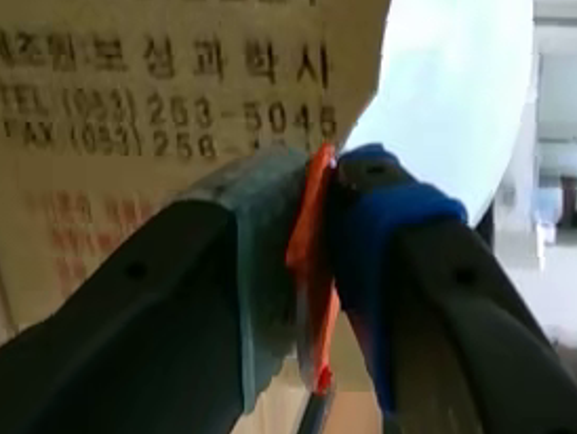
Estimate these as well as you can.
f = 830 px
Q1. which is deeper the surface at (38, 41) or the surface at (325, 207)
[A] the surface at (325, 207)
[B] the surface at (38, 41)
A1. [B]

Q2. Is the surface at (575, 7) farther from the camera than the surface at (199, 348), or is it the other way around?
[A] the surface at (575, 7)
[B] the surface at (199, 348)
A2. [A]

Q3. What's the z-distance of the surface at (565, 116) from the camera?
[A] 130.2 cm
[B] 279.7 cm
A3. [B]

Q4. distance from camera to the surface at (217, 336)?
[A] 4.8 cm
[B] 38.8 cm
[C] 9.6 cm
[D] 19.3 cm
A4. [C]

